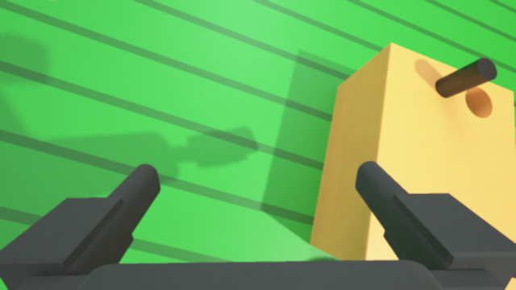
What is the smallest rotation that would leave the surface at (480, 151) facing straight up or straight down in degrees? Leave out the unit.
0
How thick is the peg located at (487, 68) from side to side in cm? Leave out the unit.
1.5
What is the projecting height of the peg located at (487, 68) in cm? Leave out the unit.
2.7
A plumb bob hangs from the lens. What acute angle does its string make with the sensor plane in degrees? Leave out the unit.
73
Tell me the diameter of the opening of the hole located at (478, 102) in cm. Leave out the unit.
2.5
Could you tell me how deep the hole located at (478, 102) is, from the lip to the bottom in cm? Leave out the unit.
1.3
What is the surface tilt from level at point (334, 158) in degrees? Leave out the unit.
90
